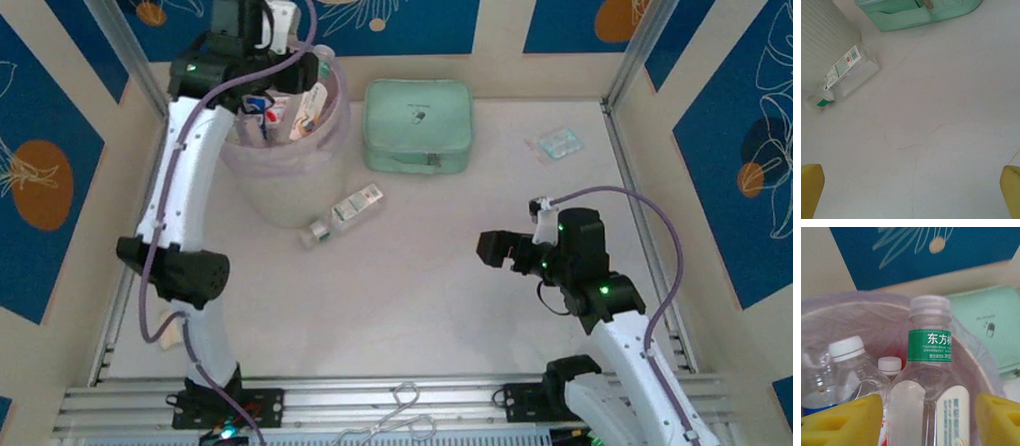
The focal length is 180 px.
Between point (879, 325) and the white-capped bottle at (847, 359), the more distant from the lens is point (879, 325).
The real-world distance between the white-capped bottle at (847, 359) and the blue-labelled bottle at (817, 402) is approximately 61 mm.
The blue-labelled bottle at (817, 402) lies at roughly 204 mm from the camera.
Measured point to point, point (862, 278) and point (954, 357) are 297 mm apart.
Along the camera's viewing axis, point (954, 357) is 183 mm out.
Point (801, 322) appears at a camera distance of 201 mm.
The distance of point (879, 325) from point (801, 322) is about 85 mm.
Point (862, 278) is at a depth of 396 mm.
